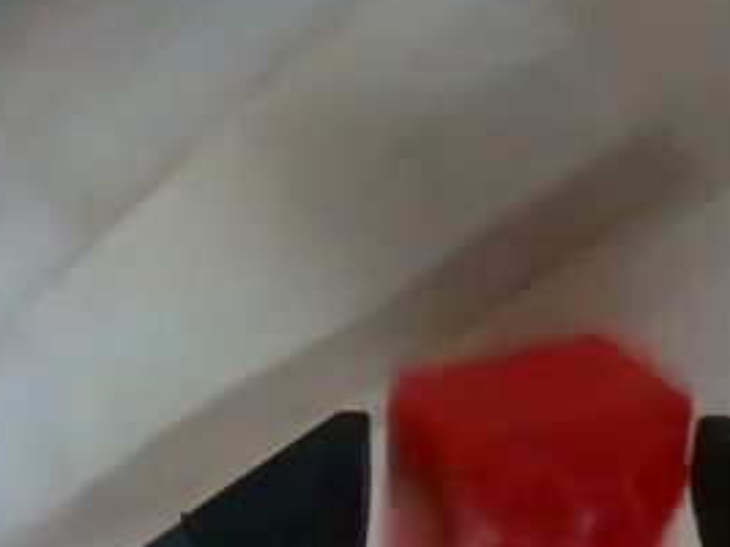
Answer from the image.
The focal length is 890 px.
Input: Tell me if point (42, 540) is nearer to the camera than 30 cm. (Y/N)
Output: Y
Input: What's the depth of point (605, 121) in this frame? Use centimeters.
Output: 10.9 cm
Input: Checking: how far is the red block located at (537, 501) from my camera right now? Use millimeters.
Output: 97 mm
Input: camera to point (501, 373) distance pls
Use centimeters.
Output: 11.2 cm
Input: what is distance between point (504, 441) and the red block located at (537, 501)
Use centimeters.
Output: 0.8 cm
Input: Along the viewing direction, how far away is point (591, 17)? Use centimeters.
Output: 10.6 cm
